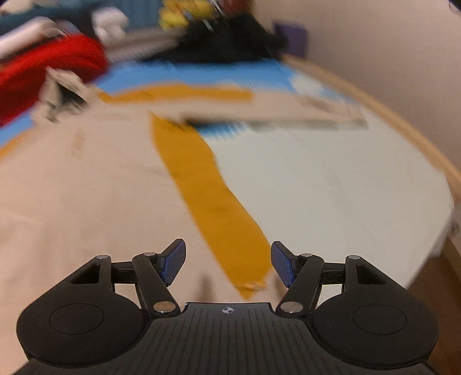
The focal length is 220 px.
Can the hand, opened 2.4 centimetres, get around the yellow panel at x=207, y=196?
No
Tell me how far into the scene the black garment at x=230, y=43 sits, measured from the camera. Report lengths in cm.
Approx. 77.2 centimetres
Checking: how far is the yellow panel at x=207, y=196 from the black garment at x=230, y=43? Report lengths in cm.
Approx. 82.7 centimetres
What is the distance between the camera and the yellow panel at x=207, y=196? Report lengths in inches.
Approx. 10.6 inches
